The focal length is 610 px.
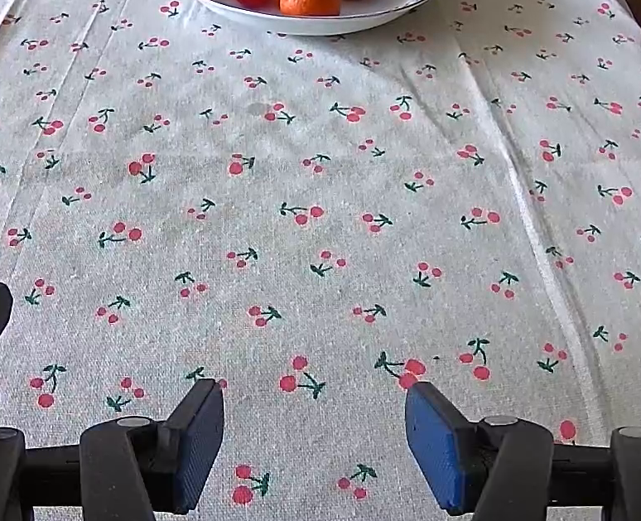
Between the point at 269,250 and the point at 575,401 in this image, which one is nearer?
the point at 575,401

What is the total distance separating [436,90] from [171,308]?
0.19 metres

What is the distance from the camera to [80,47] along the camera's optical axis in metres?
0.34

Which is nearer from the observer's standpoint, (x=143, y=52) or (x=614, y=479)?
(x=614, y=479)

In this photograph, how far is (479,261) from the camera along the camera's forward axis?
255 mm

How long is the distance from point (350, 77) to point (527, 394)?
201 millimetres

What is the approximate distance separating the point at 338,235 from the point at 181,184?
0.08m

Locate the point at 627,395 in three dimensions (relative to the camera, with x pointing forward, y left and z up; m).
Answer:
(0.213, -0.119, -0.053)

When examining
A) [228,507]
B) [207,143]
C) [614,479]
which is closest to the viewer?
[614,479]

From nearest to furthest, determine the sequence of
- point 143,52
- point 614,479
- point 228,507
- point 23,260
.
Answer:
point 614,479 < point 228,507 < point 23,260 < point 143,52

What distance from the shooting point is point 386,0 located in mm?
371

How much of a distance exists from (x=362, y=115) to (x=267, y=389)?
161 mm

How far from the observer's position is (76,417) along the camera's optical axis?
0.20 m

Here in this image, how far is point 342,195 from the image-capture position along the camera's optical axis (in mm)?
277

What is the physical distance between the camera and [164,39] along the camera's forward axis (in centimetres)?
34.9

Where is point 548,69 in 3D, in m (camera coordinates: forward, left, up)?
(0.348, -0.141, 0.117)

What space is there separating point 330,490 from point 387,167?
0.16 metres

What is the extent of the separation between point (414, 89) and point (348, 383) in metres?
0.18

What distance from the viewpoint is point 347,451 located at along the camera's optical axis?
0.661 feet

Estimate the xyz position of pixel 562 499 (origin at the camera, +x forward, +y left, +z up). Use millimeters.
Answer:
(83, -37, -36)

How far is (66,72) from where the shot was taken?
32.3 centimetres

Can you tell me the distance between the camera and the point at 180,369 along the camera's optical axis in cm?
21.6

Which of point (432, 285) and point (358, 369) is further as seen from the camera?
point (432, 285)
